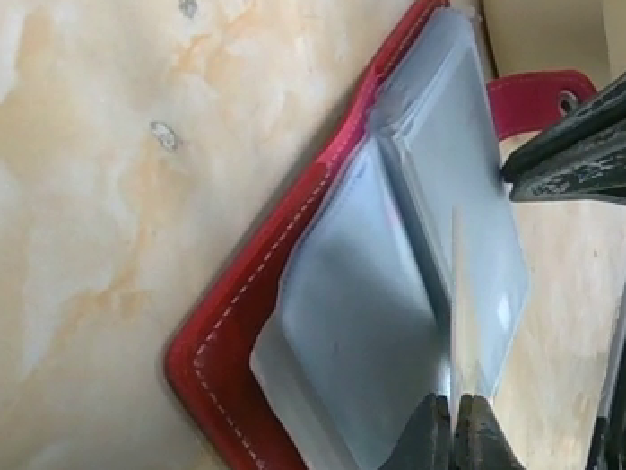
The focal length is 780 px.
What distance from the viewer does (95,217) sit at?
11.7cm

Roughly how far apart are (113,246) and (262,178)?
0.135 feet

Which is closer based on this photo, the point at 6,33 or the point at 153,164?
the point at 6,33

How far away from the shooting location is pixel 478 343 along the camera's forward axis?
20.9cm

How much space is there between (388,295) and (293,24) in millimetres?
60

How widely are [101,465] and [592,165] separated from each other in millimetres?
160

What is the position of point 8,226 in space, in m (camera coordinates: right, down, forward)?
(-0.037, -0.001, 0.104)

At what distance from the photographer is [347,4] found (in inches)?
7.37

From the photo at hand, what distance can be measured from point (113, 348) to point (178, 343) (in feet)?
0.040

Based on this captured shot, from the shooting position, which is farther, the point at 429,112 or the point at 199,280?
the point at 429,112

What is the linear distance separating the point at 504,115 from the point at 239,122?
0.142 m

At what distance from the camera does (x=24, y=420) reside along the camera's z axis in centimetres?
10.3

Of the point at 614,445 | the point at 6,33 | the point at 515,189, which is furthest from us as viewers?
the point at 614,445

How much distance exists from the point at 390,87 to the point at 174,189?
7.8cm

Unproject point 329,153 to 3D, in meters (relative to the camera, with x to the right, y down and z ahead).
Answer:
(0.004, -0.017, 0.166)

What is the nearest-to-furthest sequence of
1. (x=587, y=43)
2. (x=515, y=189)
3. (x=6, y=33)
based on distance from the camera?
(x=6, y=33) → (x=515, y=189) → (x=587, y=43)

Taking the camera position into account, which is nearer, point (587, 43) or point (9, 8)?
point (9, 8)

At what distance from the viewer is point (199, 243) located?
13.5cm

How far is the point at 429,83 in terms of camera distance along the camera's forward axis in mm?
189

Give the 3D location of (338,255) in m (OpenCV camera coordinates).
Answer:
(0.005, 0.004, 0.155)

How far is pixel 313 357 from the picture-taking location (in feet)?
0.459

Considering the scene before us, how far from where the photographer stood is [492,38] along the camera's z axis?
10.87 inches

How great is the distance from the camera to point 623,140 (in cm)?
20.5
